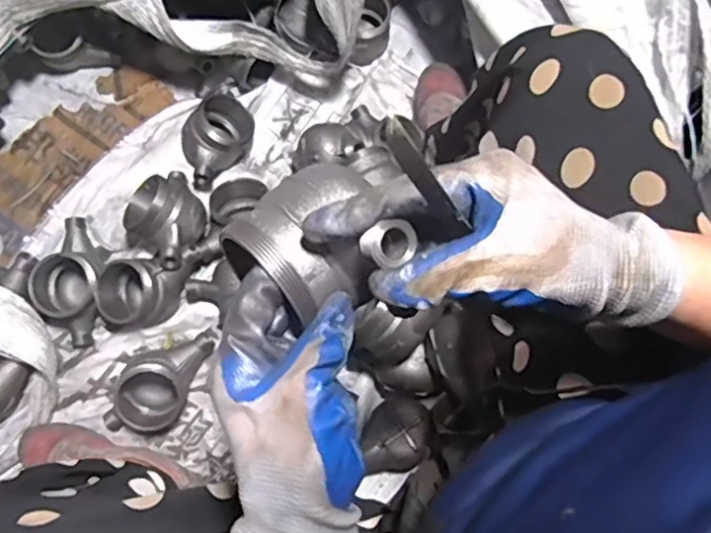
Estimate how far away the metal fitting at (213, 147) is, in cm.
87.0
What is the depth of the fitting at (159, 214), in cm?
82.0
